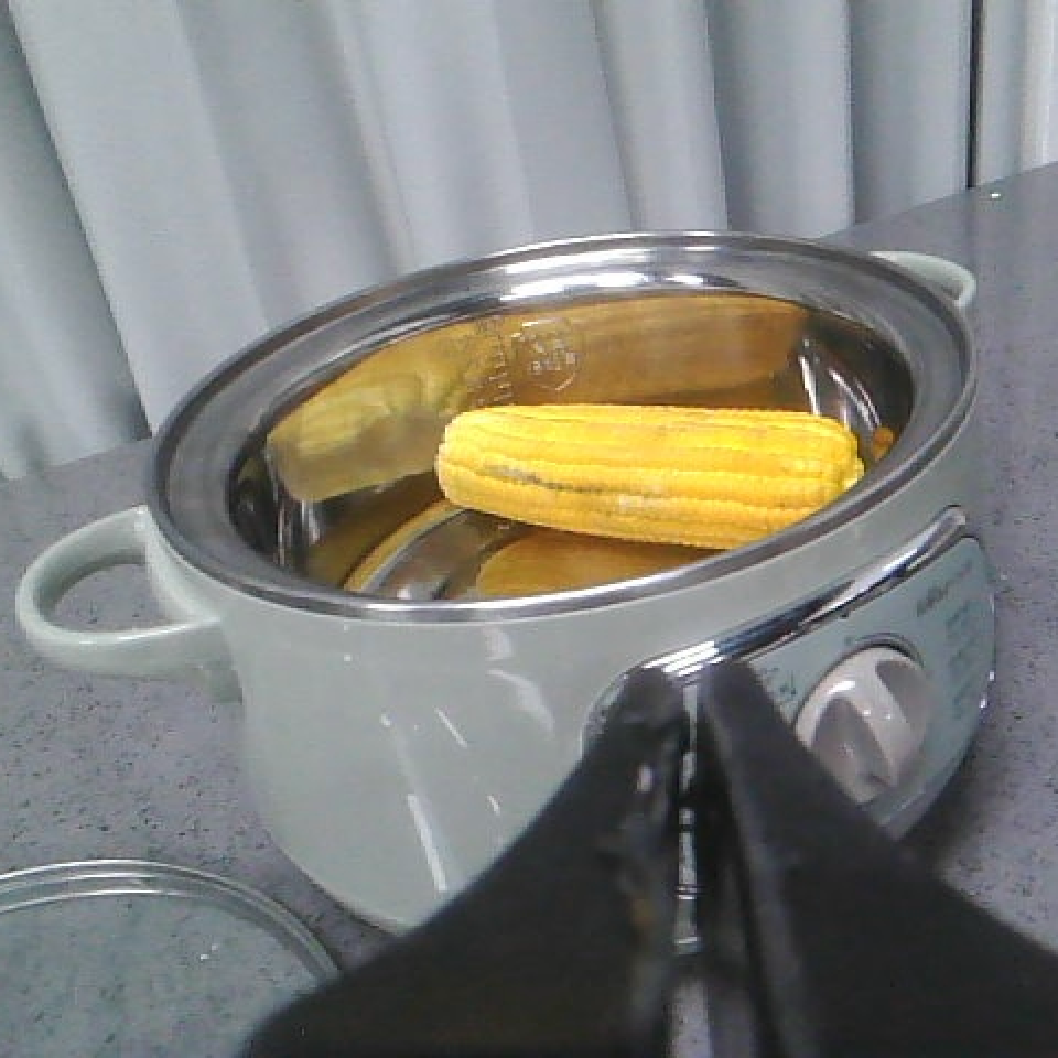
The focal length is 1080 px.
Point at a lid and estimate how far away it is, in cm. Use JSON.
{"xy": [102, 957], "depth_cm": 33.4}
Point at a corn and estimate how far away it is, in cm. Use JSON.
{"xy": [631, 472], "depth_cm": 36.6}
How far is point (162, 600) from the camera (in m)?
0.278
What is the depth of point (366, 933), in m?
0.331
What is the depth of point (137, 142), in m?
0.564
